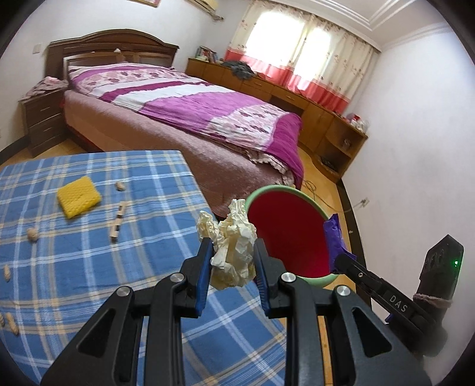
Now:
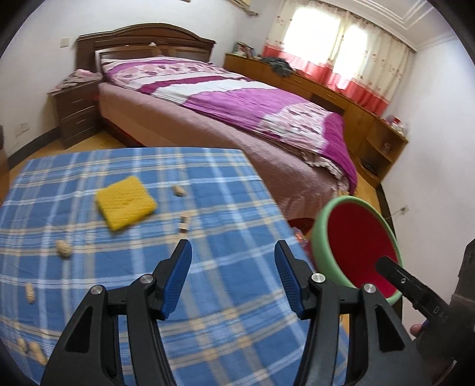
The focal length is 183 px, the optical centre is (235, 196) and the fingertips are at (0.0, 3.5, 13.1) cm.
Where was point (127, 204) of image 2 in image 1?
[79, 198]
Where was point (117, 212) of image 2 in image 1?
[71, 204]
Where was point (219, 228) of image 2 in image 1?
[149, 214]
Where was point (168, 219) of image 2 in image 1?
[109, 208]
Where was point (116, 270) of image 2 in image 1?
[70, 248]
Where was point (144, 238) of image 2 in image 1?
[90, 223]
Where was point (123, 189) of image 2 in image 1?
[76, 187]
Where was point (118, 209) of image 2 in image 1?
[72, 201]
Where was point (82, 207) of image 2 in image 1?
[47, 202]
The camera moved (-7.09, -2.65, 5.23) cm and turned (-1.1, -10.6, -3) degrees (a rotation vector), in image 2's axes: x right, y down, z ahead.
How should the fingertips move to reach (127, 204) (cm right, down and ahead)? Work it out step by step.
Same point in image 1: (79, 198)
Lens distortion: too large to triangulate
Estimated depth ~ 22.4 cm
Right of the camera ~ -15.2 cm
Down from the camera ~ 1.1 cm
Offset = (right, down, depth) - fingertips = (-15.2, 1.1, 22.4) - (0.0, 3.5, 13.1) = (-15.2, -2.4, 9.3) cm
Between the fingers? no
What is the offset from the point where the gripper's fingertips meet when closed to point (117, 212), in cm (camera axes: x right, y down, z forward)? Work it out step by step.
Same point in image 1: (71, 204)
Lens distortion: too large to triangulate
Estimated depth ~ 20.9 cm
Right of the camera ~ -16.0 cm
Down from the camera ~ 2.2 cm
Offset = (right, down, depth) - fingertips = (-16.0, 2.2, 20.9) - (0.0, 3.5, 13.1) = (-16.0, -1.3, 7.8) cm
Between the fingers? no
